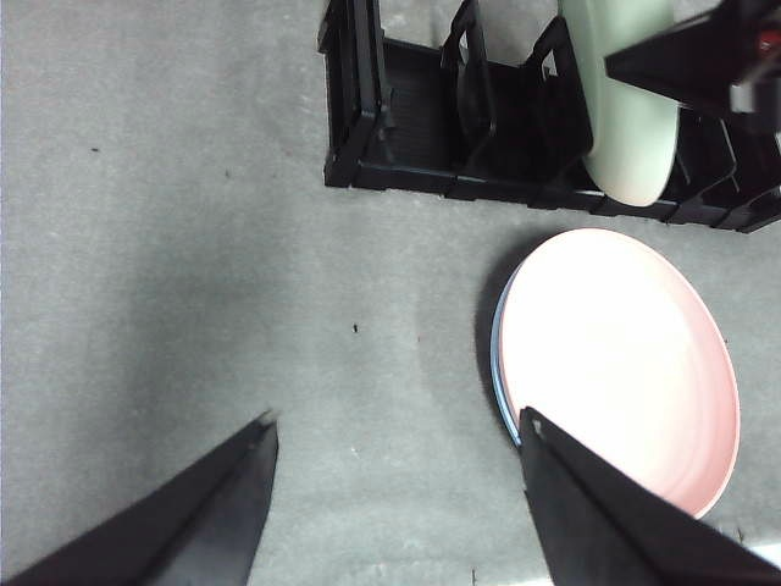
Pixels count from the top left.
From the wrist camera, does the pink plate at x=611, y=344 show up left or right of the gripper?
Relative to the gripper, the pink plate at x=611, y=344 is on the right.
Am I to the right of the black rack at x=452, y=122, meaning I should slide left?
no
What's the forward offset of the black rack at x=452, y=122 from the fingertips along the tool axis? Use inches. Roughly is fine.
To be level with the black rack at x=452, y=122, the gripper must still advance 12 inches.
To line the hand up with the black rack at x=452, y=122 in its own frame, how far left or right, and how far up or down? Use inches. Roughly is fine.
The in-plane displacement from the gripper axis to the black rack at x=452, y=122 amounts to 1 inch right and 2 inches up.
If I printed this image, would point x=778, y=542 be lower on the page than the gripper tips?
Yes.
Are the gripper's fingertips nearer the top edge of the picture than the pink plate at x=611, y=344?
No.
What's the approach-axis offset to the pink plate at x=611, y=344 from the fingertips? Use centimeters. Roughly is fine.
Looking down the gripper's axis, the fingertips are behind the pink plate at x=611, y=344 by 26 centimeters.
